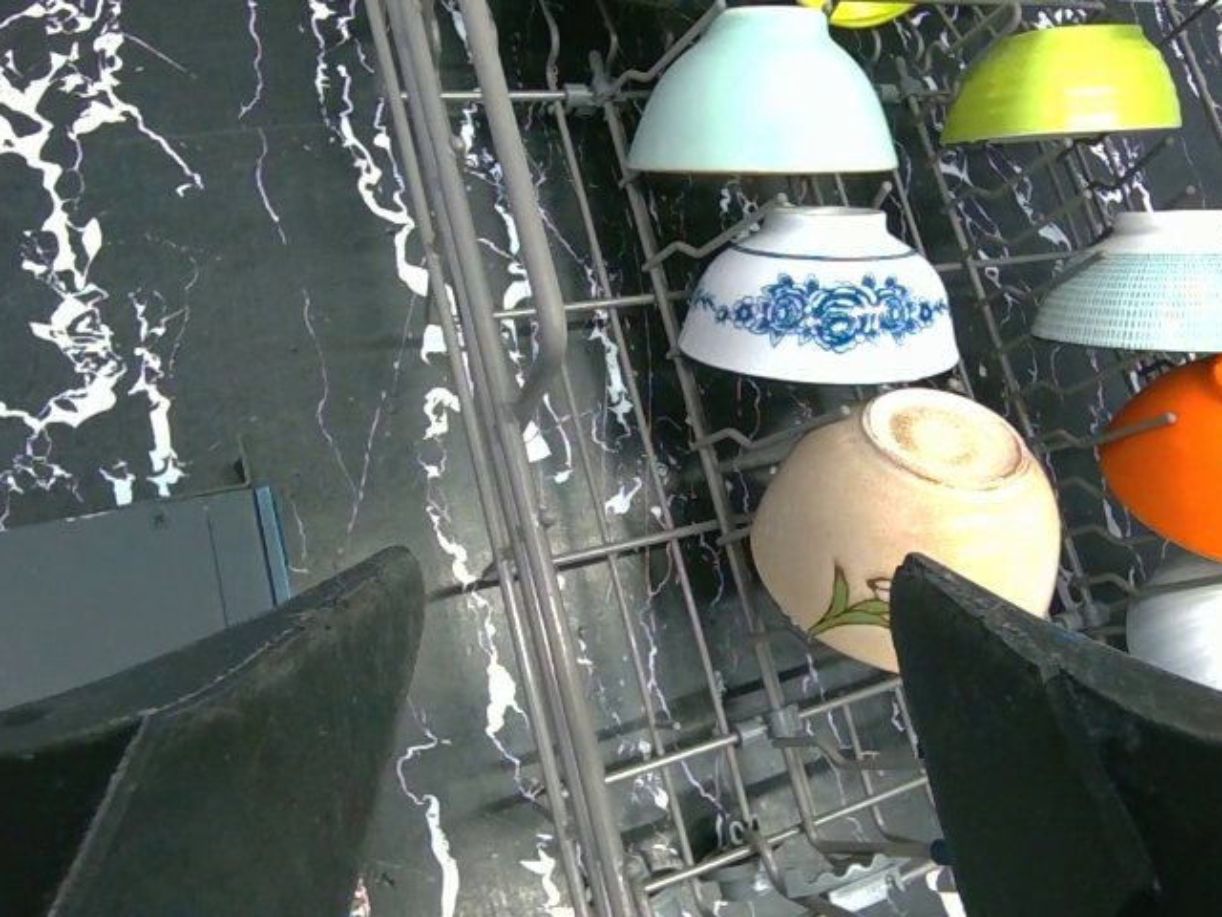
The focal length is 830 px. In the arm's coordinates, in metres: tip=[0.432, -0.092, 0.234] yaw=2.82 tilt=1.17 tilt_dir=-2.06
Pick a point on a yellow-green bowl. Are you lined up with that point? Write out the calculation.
Yellow-green bowl: pixel (1072, 81)
Where the gripper would land if it went straight down: (561, 599)
Gap right in the picture ≈ 0.242 m
Gap up in the picture ≈ 0.251 m
Picture right, in the arm's axes = (cos(yaw), sin(yaw)) = (cos(2.82), sin(2.82)) = (-0.949, 0.316)
Picture up, in the arm's axes = (-sin(yaw), cos(yaw)) = (-0.316, -0.949)
Move = gap right × picture right + gap up × picture up = 0.242 × (-0.949, 0.316) + 0.251 × (-0.316, -0.949) = (-0.309, -0.162) m
Goal = tip + move = (0.432, -0.092) + (-0.309, -0.162) = (0.123, -0.254) m
Distance to move = √((-0.309)² + (-0.162)²) = 0.349 m
Lined up (within 0.02 m)? 0.349 ≥ 0.02, so no
